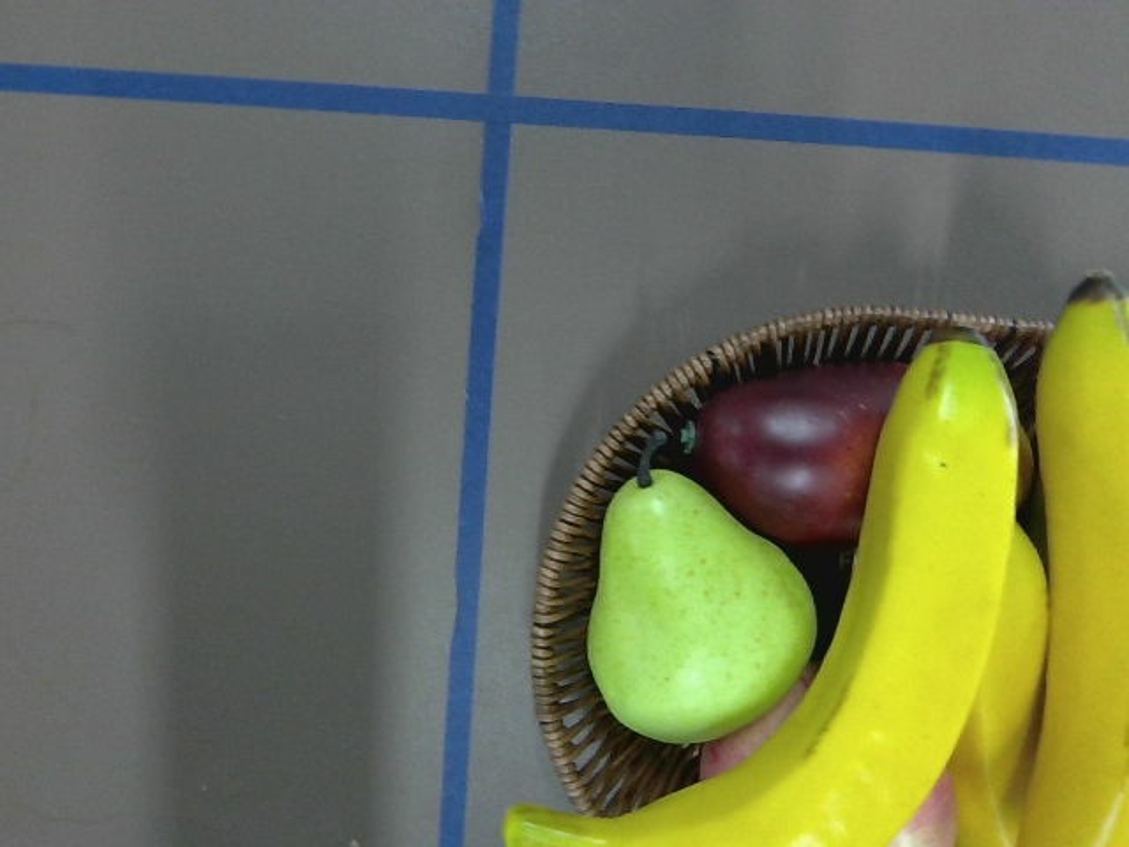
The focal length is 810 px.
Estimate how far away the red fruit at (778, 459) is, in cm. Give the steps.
Physical size ≈ 5.4 cm
Opposite edges: (758, 530), (804, 369)
Size in pixels = √((804 − 758)² + (530 − 369)²) = 167 px
Distance from the camera = focal length × physical size / size in pixels = 810 × 5.4 / 167 = 26.2 cm
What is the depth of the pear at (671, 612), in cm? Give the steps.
Physical size ≈ 7.0 cm
Opposite edges: (599, 556), (780, 697)
Size in pixels = √((780 − 599)² + (697 − 556)²) = 229 px
Distance from the camera = focal length × physical size / size in pixels = 810 × 7.0 / 229 = 24.8 cm
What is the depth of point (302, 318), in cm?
30.6
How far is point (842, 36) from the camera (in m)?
0.304
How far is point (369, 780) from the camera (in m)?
0.324
